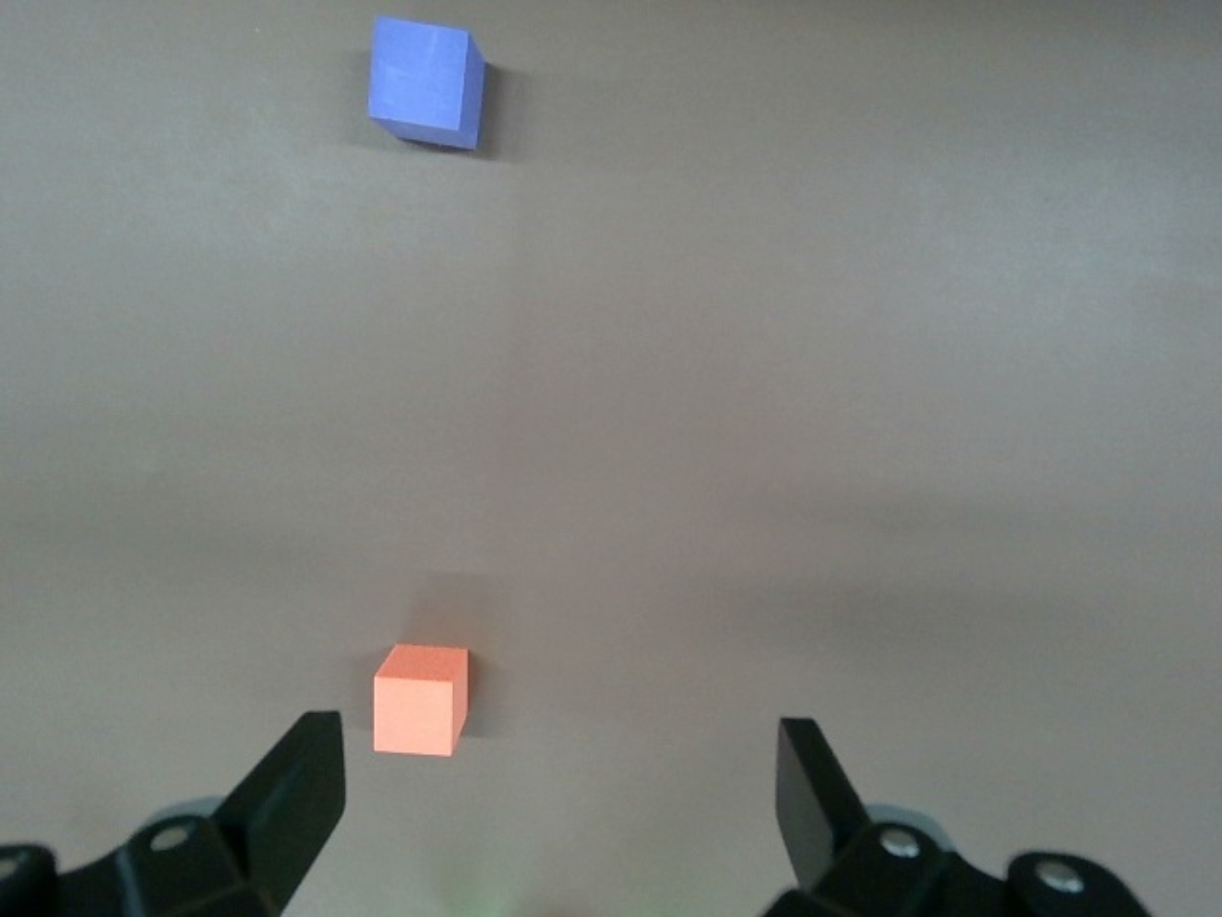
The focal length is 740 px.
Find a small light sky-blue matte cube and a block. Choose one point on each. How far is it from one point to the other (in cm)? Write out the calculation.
Small light sky-blue matte cube: at (426, 67), depth: about 46.7 cm
Block: at (422, 679), depth: about 55.9 cm
Gap in the image plane: about 41.7 cm
Depth gap = 55.9 - 46.7 = 9.2 cm
Straight-line distance = sqrt(gap in the image plane^2 + depth gap^2) = sqrt(41.7^2 + 9.2^2) = 42.7 cm
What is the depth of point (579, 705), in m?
0.624
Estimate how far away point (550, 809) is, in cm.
64.4
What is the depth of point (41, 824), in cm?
64.2
